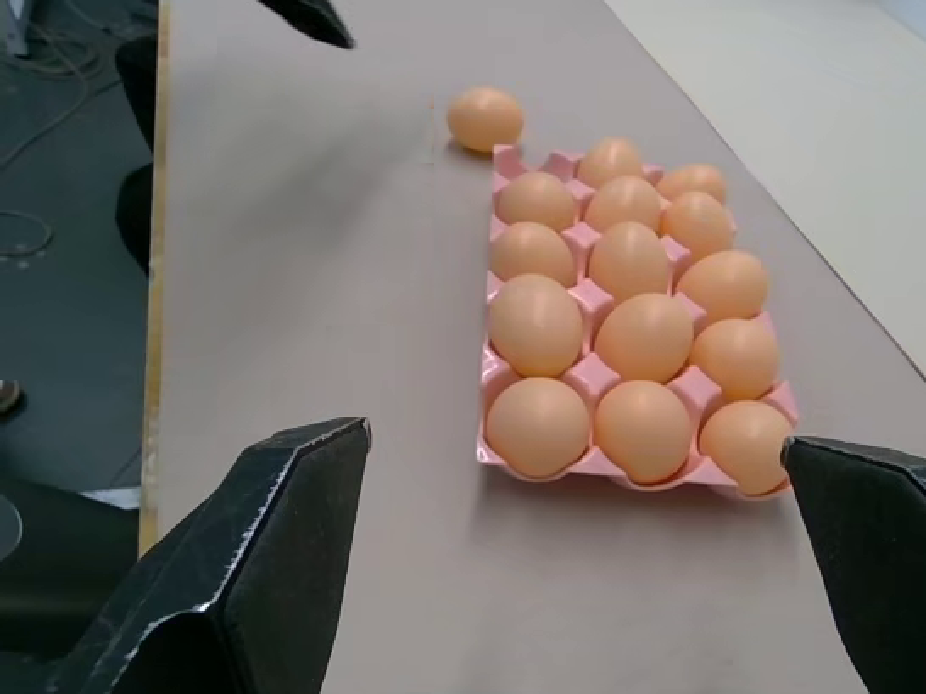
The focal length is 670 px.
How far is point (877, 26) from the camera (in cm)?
76.9
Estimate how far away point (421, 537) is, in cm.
25.5
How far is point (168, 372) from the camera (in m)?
0.28
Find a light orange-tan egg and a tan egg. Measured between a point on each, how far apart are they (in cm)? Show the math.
Light orange-tan egg: pixel (536, 323), depth ≈ 27.6 cm
Tan egg: pixel (641, 423), depth ≈ 25.6 cm
Gap in the image plane ≈ 5.7 cm
Depth gap = 27.6 - 25.6 = 2.0 cm
Total distance = √(gap in the image plane² + depth gap²) = √(5.7² + 2.0²) = 6.0 cm
